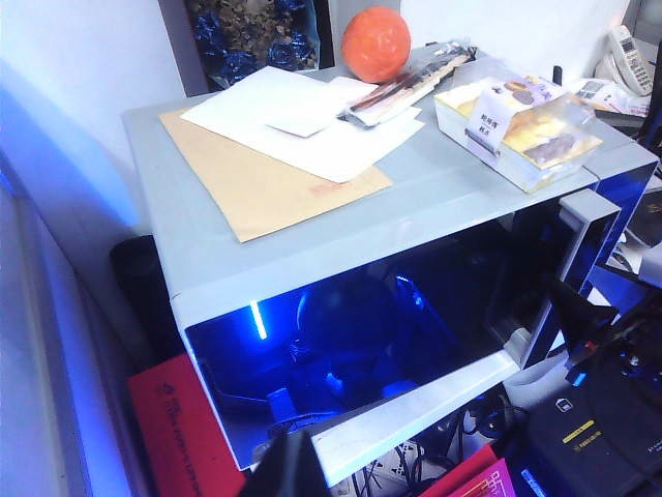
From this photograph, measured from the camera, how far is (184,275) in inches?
13.46

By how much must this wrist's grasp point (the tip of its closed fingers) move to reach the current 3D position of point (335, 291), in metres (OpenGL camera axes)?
(0.006, 0.006, -0.262)

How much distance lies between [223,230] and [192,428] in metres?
0.447

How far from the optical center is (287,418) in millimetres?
450

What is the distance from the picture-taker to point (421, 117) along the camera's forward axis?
1.611ft

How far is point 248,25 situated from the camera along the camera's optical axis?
26.34 inches

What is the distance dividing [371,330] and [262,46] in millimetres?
474

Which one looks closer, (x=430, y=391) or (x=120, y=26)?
(x=430, y=391)

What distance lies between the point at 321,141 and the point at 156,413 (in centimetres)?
51.1

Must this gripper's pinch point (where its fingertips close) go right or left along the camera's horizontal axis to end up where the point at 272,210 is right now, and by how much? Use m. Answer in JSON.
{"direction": "left", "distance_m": 0.047}

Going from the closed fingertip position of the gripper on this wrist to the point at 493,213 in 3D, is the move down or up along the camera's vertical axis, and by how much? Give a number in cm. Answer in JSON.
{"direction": "up", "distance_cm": 6.7}

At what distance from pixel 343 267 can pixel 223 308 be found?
9.0cm

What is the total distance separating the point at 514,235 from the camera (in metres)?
0.427

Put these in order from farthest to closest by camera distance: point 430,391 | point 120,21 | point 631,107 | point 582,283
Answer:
point 631,107
point 120,21
point 430,391
point 582,283

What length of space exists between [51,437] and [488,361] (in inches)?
18.95

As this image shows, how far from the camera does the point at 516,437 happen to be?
818mm

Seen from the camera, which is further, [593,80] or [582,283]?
[593,80]

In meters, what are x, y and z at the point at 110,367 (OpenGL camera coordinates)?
(-0.387, -0.198, -0.795)

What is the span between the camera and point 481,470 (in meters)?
0.699

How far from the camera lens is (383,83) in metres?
0.535

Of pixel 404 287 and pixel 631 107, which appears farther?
pixel 631 107

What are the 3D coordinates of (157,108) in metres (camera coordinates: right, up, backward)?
(-0.200, 0.155, -0.518)

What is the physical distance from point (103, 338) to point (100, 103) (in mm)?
414

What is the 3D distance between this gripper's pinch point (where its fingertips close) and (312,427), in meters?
0.430

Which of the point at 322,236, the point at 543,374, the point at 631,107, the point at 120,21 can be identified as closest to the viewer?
the point at 322,236

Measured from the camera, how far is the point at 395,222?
1.245 feet

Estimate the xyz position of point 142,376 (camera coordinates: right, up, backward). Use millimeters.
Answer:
(-319, -205, -762)
